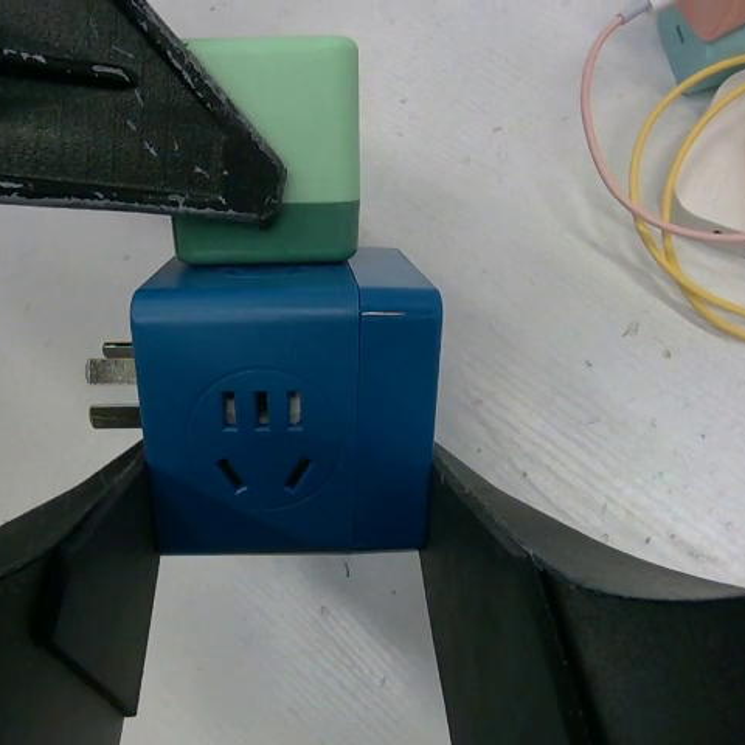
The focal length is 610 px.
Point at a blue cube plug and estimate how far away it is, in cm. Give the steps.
Position in the image: (286, 376)
Opposite edges: (140, 405), (435, 398)
Apparent span = sqrt((435 - 140)^2 + (405 - 398)^2) = 295 px
True span: about 5.7 cm
Depth = focal length * true span / apparent span = 610 * 5.7 / 295 = 11.8 cm
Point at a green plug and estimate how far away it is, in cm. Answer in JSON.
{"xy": [292, 84], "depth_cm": 12.0}
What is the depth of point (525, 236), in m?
0.246
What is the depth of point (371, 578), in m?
0.234
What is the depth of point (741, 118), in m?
0.220
